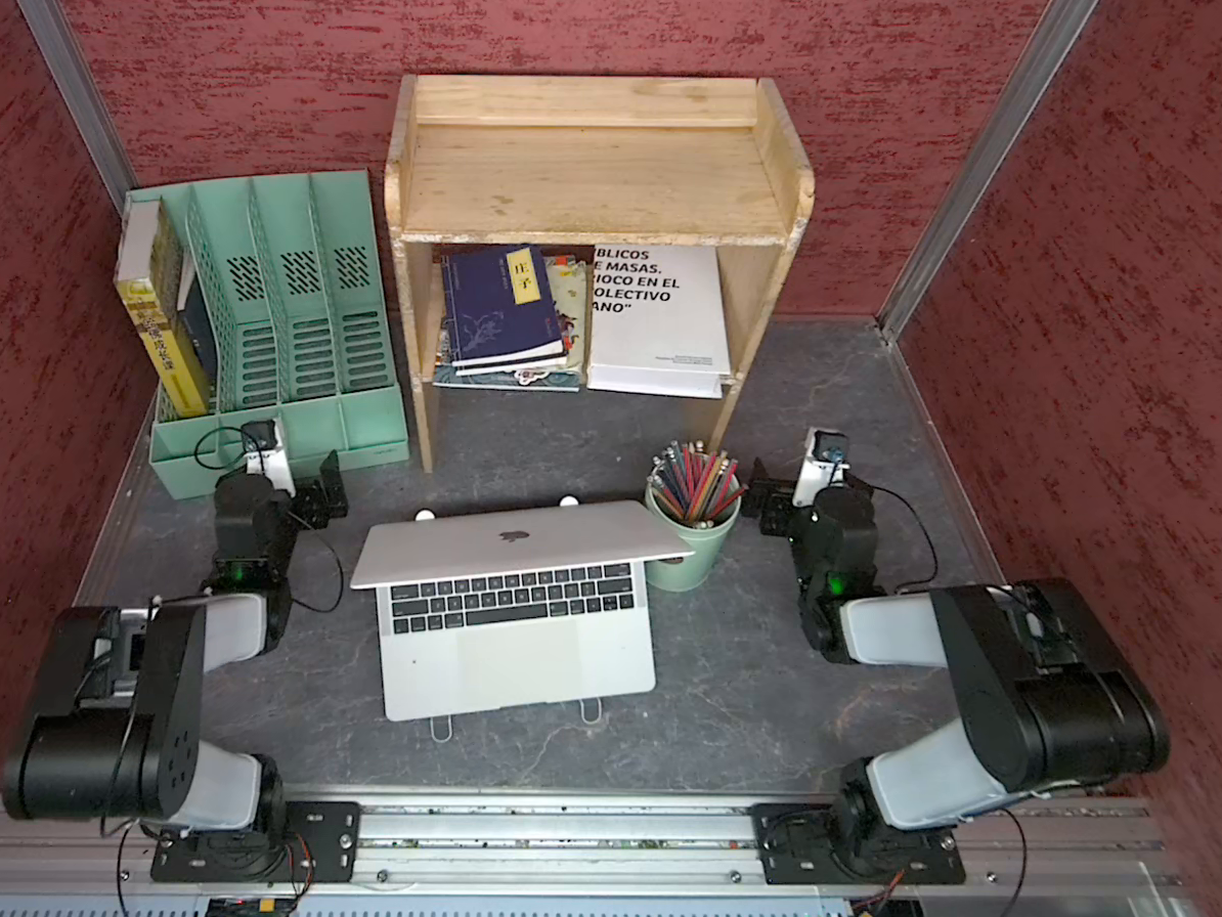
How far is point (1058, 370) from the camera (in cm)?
90.5
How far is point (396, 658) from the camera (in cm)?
82.8
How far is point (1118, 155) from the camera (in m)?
0.814
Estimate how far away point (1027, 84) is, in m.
0.932
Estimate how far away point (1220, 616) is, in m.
0.698
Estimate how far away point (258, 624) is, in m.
0.666
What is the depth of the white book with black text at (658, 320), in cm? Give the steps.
Opposite edges: (589, 317), (727, 322)
Real size ~ 16.2 cm
Apparent size = sqrt((727 - 589)**2 + (322 - 317)**2) = 138 px
Focal length ~ 740 px
Depth = focal length * real size / apparent size = 740 * 16.2 / 138 = 86.9 cm
